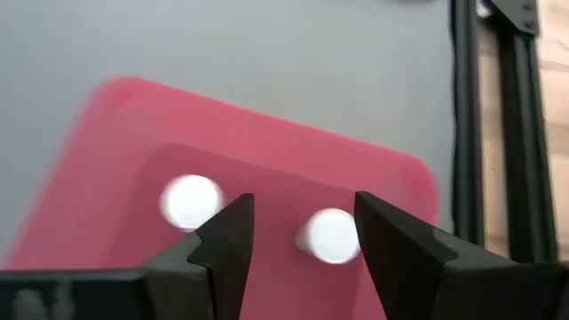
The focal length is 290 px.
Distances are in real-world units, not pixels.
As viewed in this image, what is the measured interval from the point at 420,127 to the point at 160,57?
0.209 meters

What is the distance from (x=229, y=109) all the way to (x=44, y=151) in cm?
13.3

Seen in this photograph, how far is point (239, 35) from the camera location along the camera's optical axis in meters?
0.236

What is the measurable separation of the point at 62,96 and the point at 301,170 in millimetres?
186

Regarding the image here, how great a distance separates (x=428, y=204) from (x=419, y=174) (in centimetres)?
2.2

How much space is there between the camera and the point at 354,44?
0.783 feet

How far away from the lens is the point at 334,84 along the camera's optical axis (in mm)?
227

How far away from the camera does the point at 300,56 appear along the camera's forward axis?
9.18 inches

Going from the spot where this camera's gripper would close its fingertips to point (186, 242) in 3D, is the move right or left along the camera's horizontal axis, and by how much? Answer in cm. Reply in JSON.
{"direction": "left", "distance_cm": 3.3}

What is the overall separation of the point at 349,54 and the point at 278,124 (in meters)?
0.085

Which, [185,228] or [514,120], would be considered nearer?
[185,228]

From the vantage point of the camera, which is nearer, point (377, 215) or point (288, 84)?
point (377, 215)

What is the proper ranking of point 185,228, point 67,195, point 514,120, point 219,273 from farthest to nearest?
point 514,120 > point 67,195 > point 185,228 > point 219,273

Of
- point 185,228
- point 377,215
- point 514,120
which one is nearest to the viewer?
point 377,215

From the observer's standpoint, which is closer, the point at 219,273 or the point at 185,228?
the point at 219,273

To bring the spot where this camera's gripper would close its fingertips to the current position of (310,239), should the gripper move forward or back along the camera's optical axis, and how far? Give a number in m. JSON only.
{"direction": "forward", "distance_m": 0.025}

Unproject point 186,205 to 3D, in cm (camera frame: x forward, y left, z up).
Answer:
(13.4, 4.5, -2.2)

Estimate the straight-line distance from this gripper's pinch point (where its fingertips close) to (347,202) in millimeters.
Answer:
98

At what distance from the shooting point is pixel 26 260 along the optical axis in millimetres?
180

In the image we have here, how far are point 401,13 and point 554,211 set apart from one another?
19.2cm

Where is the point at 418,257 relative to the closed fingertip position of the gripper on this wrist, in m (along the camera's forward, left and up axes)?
(-0.043, -0.020, -0.004)

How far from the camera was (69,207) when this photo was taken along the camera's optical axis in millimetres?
191

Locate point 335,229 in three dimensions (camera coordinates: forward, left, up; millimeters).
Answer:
(135, -25, -34)

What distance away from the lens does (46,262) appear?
0.180 meters

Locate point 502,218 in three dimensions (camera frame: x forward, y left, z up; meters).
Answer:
(0.208, -0.160, -0.044)

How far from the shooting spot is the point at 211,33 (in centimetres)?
23.6

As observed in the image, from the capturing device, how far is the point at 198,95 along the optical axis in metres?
0.219
